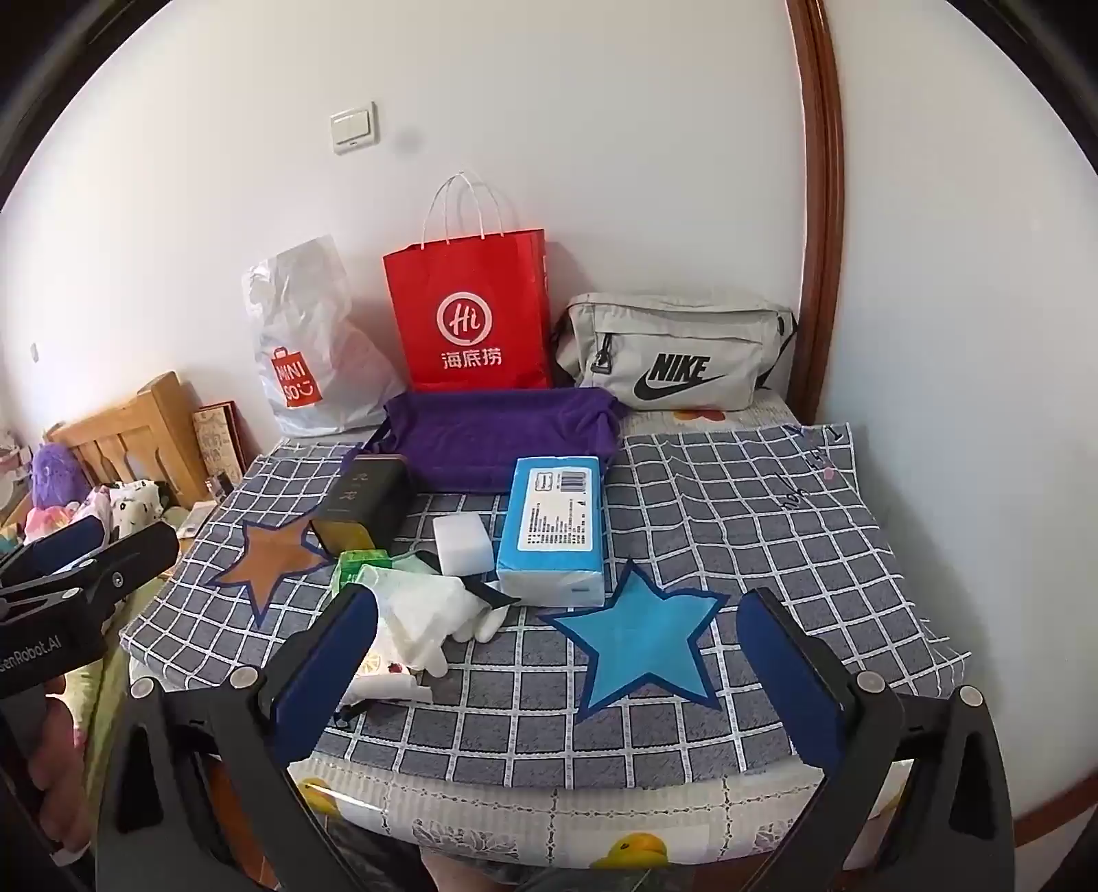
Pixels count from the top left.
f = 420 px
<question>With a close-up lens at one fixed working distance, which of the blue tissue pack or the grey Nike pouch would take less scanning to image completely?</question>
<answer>the blue tissue pack</answer>
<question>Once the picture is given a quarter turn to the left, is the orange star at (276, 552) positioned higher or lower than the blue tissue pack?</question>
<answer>lower</answer>
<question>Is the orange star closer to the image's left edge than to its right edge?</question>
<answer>yes</answer>
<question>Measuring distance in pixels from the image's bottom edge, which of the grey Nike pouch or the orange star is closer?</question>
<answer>the orange star</answer>
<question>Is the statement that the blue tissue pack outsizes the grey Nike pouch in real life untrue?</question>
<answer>yes</answer>
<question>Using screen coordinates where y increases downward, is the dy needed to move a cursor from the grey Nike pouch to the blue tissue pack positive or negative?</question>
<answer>positive</answer>
